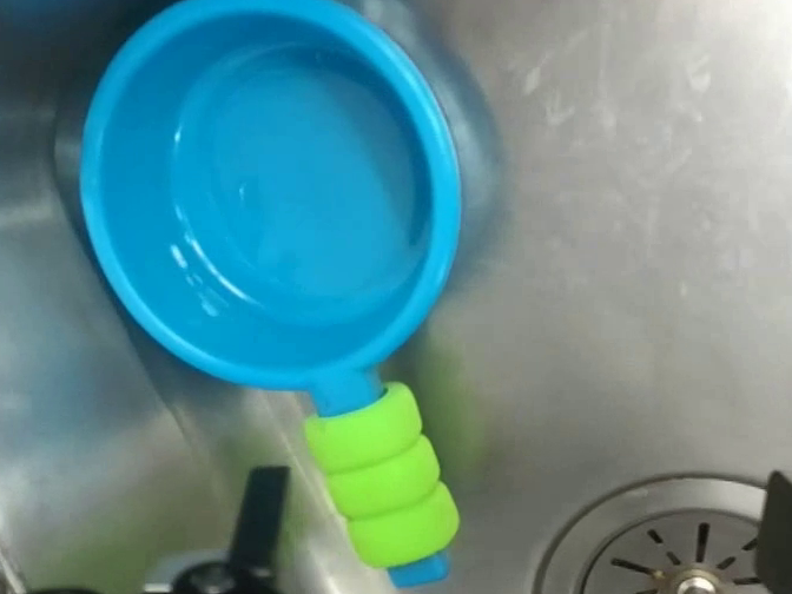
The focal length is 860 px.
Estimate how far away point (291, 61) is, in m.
0.281
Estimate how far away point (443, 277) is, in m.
0.246
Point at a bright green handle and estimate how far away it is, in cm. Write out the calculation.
Location: (368, 444)
Endpoints: (356, 410), (421, 559)
Apparent span = √((421 - 356)² + (559 - 410)²) = 163 px
Real span ≈ 5.2 cm
Depth = focal length × real span / apparent span = 860 × 5.2 / 163 = 27.4 cm
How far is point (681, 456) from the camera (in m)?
0.294
